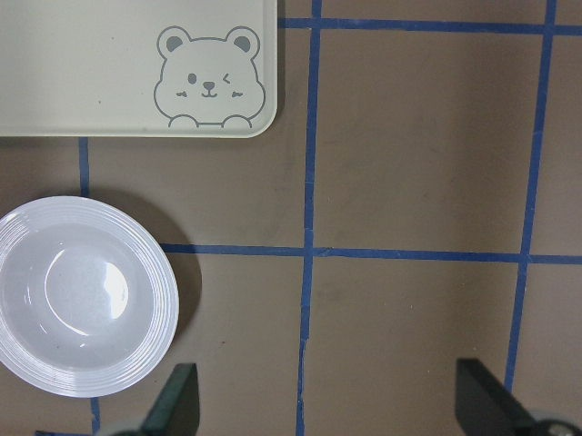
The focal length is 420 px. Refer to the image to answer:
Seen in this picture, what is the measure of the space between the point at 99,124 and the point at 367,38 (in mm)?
295

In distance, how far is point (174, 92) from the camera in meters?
0.438

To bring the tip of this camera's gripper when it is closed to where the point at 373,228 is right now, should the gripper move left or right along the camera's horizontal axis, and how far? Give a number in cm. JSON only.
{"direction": "right", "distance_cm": 7.4}

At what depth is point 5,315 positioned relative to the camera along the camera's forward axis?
18.10 inches

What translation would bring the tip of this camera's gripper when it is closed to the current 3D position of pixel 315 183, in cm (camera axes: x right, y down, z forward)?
(0.9, -9.4, 29.6)

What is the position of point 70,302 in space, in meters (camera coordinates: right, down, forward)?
(-0.256, 0.099, 0.475)

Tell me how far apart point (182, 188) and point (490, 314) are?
373 millimetres

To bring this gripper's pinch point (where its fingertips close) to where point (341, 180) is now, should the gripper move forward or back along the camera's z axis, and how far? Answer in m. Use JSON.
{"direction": "forward", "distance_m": 0.295}

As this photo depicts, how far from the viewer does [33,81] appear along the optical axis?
1.441 ft

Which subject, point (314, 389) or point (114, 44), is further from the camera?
point (314, 389)

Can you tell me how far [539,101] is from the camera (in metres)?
0.438

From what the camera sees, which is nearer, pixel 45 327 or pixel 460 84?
pixel 460 84

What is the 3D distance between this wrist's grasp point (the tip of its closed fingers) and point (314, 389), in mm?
365

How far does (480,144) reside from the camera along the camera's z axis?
446mm

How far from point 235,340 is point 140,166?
0.223 m

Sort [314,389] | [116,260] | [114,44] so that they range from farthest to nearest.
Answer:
[314,389] → [116,260] → [114,44]

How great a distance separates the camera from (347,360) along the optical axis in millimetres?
488

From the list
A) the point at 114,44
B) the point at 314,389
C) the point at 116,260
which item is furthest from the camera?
the point at 314,389

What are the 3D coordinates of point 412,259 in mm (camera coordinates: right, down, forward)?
(129, 49, 467)

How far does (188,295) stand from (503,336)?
36.3 centimetres

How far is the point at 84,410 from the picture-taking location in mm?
504

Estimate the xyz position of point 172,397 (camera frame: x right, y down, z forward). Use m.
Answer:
(-0.036, 0.053, 0.121)

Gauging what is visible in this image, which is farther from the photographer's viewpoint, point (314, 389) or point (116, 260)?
point (314, 389)

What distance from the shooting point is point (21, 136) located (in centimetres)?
44.9

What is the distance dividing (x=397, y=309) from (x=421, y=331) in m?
0.038

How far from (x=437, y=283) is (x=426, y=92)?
0.688 ft

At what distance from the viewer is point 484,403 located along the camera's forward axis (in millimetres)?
124
